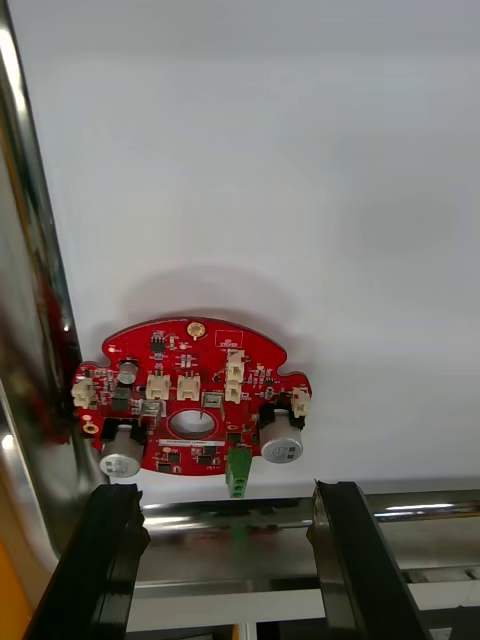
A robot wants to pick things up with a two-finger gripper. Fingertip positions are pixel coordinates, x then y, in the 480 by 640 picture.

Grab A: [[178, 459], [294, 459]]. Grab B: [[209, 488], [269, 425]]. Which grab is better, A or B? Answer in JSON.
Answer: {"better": "A", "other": "blocked"}

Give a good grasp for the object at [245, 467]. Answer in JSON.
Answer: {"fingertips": [[201, 463], [270, 467]]}

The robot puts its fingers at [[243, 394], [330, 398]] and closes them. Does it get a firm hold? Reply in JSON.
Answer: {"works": false, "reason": "slips"}

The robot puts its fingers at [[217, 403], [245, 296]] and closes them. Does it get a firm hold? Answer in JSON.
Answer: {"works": false, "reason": "misses"}

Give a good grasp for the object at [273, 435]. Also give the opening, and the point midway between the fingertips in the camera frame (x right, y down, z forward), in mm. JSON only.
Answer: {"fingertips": [[226, 403], [329, 439]], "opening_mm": 48, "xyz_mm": [20, 44, 156]}

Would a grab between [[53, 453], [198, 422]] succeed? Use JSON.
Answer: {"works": false, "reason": "blocked"}

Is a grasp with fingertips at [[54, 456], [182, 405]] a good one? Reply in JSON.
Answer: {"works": false, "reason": "blocked"}

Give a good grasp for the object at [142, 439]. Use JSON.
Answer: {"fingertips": [[78, 440], [172, 437]]}

